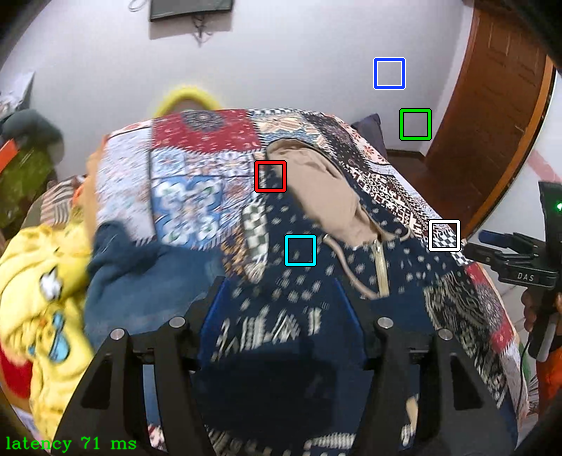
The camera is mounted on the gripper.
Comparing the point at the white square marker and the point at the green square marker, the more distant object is the point at the green square marker.
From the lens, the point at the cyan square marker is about 28 centimeters away.
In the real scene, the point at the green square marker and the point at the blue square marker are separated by 62 centimeters, point to point.
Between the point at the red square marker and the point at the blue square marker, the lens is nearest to the point at the red square marker.
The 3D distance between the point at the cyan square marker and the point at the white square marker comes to 35 centimeters.
